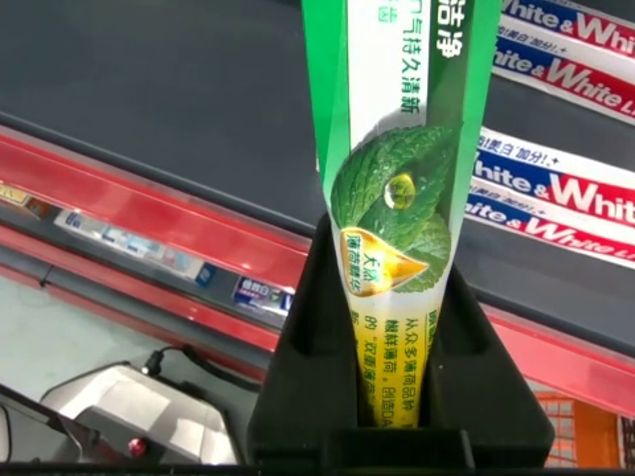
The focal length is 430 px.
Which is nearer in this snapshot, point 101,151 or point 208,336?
point 101,151

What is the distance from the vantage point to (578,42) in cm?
23.7

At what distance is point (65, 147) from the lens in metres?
0.27

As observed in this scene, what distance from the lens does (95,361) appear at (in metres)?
1.06

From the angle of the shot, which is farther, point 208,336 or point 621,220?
point 208,336

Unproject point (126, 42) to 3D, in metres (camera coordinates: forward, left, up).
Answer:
(0.301, 0.129, 0.132)

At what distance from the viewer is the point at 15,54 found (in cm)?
29.8

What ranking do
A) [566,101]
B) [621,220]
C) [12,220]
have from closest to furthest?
[621,220]
[566,101]
[12,220]

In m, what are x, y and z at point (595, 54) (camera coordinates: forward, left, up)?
(0.240, -0.161, 0.106)

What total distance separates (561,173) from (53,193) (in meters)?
0.29

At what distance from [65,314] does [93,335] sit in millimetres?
89

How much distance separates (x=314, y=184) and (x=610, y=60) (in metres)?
0.19

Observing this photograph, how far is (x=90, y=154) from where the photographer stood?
0.871 feet

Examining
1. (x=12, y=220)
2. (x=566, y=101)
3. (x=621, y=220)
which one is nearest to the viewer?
(x=621, y=220)

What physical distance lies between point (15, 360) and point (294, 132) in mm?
1120

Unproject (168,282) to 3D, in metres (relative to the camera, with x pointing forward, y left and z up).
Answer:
(0.631, 0.211, -0.063)

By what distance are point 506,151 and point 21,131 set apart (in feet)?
0.93

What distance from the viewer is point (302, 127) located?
0.27 metres

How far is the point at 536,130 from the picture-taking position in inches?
10.45

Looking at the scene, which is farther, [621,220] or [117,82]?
[117,82]

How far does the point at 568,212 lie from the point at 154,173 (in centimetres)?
22.6

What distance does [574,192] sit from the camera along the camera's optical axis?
0.20 m

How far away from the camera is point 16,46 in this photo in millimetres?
301
